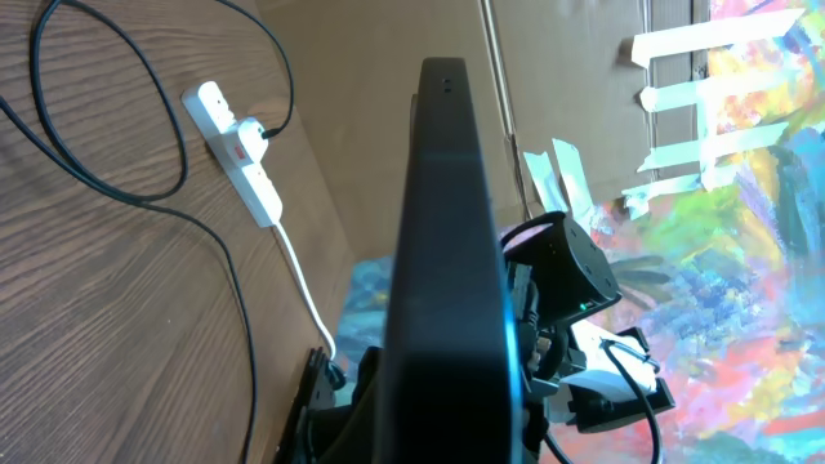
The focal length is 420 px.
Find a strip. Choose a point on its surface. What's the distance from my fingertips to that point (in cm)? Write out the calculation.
Where the fingertips would meet: pixel (409, 381), depth: about 9.5 cm
Strip: pixel (749, 27), depth: about 83.5 cm
Ahead = object depth - fingertip depth = 83.5 - 9.5 = 74.0 cm
Right of the fingertips: about 67.8 cm
Down from the fingertips: about -44.7 cm
Total distance = sqrt(ahead^2 + right^2 + down^2) = sqrt(74.0^2 + 67.8^2 + (-44.7)^2) = 109.9 cm
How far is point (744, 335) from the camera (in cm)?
114.7
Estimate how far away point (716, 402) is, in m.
1.24
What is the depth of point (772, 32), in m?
0.84
